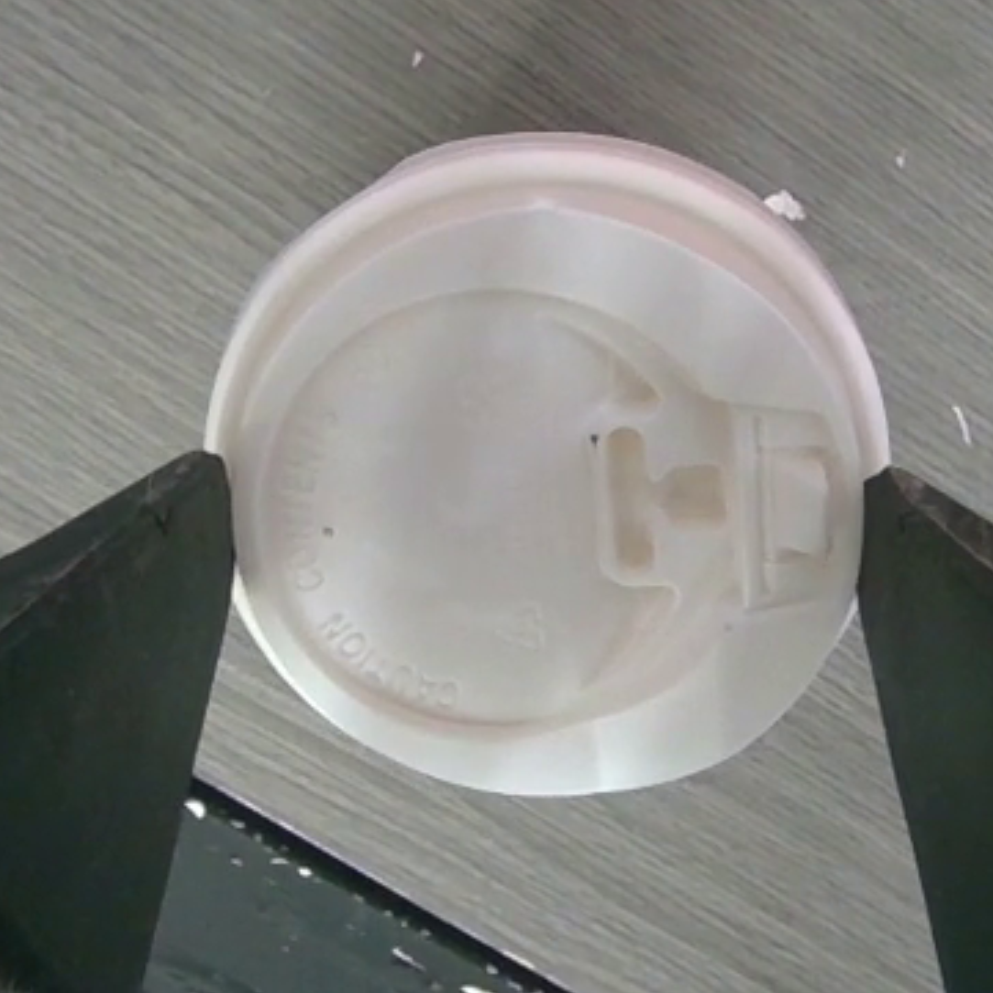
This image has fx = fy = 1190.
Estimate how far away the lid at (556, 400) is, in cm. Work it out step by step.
Real size ≈ 8.6 cm
Edge pixels: (468, 782), (616, 142)
Size in pixels = sqrt((616 - 468)^2 + (782 - 142)^2) = 657 px
Distance = focal length * real size / size in pixels = 1190 * 8.6 / 657 = 15.6 cm
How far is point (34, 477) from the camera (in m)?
0.270
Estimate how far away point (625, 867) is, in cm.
29.6
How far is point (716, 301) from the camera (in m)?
0.140
